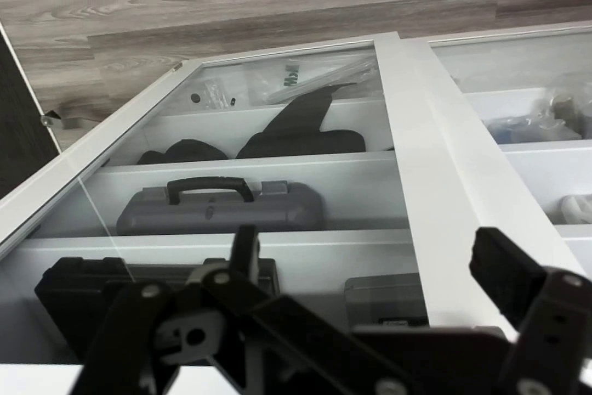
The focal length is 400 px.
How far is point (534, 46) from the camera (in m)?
1.08
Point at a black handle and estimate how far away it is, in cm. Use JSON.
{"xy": [197, 182], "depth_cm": 65.3}
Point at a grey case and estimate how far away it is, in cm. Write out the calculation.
Location: (163, 212)
Edge pixels: (125, 207), (322, 202)
Apparent size = √((322 - 125)² + (207 - 202)²) = 197 px
True size ≈ 33.3 cm
Depth = focal length · true size / apparent size = 400 · 33.3 / 197 = 67.6 cm
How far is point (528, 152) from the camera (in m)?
0.63
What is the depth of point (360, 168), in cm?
65.8
